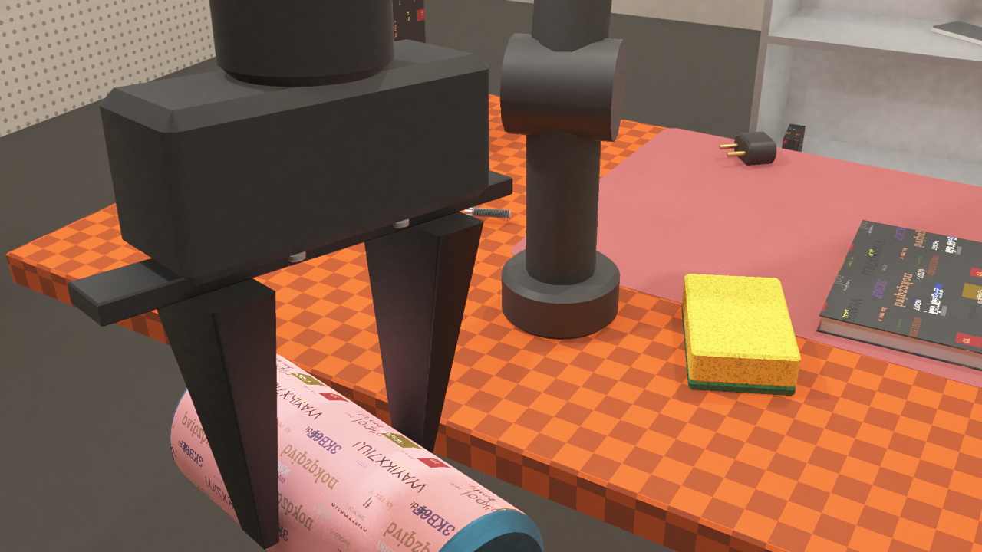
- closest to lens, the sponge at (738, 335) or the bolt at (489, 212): the sponge
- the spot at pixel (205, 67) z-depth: 337cm
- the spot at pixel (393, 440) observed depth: 29cm
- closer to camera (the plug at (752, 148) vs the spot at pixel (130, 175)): the spot at pixel (130, 175)
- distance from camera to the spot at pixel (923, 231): 76cm
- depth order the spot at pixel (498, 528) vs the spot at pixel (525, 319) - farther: the spot at pixel (525, 319)
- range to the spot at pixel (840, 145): 194cm
